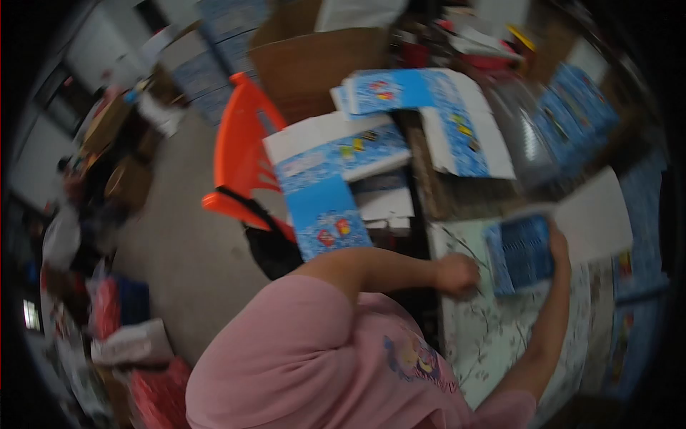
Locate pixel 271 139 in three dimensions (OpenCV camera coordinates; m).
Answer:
(-0.190, -0.225, 0.552)

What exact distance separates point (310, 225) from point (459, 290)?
1.253 feet

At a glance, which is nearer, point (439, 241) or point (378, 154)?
point (439, 241)

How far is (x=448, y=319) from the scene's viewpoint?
0.393 m

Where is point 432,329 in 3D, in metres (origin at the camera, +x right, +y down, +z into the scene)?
(0.255, 0.299, 0.520)

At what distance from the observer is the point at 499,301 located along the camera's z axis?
387 millimetres

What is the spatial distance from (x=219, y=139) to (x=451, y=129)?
0.545m

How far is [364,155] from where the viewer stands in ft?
1.845

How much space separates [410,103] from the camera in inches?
19.11

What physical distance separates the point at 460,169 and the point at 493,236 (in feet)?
0.529

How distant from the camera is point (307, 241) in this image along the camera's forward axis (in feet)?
1.854

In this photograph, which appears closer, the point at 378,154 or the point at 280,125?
the point at 378,154

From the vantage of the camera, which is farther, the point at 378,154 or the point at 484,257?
the point at 378,154

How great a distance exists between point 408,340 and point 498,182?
485 mm

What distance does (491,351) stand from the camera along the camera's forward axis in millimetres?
352

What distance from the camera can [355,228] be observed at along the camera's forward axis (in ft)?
1.867

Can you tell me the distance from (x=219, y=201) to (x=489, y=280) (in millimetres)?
583

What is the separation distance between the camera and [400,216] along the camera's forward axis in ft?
1.980

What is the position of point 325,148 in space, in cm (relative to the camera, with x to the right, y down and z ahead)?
(-4.0, -19.0, 55.4)

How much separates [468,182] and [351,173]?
306 mm

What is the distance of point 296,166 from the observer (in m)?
0.541

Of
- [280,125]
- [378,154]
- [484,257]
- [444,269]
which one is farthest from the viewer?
[280,125]

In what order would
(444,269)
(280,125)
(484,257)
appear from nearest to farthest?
(444,269) → (484,257) → (280,125)
